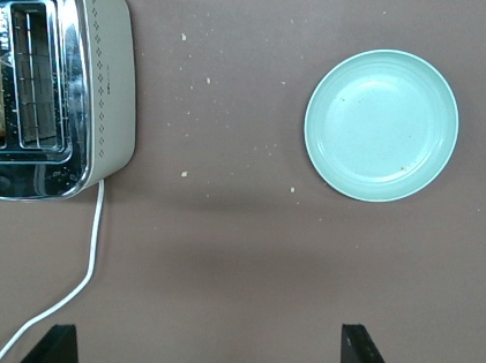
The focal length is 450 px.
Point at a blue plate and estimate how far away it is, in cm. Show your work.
Pixel: (382, 113)
Opposite edges: (305, 125), (457, 125)
Size in pixels = 457 − 305 = 152 px
Physical size ≈ 19.7 cm
Distance from the camera = focal length × physical size ÷ size in pixels = 450 × 19.7 ÷ 152 = 58.3 cm
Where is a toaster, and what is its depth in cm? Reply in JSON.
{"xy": [59, 22], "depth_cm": 42.2}
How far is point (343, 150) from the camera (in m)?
0.604
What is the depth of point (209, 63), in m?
0.599
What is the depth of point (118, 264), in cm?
65.5
